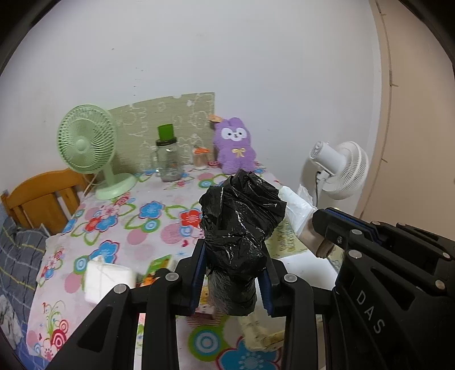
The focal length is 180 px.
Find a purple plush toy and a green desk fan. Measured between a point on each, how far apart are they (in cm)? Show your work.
Purple plush toy: pixel (231, 140), depth ≈ 57.5 cm
Green desk fan: pixel (87, 133), depth ≈ 33.2 cm
Offset in the image plane ≈ 39.0 cm
Depth offset = 57.5 − 33.2 = 24.3 cm
Total distance = √(offset in the image plane² + depth offset²) = √(39.0² + 24.3²) = 46.0 cm
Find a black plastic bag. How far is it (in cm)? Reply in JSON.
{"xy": [242, 211], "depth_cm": 10.0}
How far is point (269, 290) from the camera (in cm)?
7.4
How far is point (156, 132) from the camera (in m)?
0.595
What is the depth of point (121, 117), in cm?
52.1
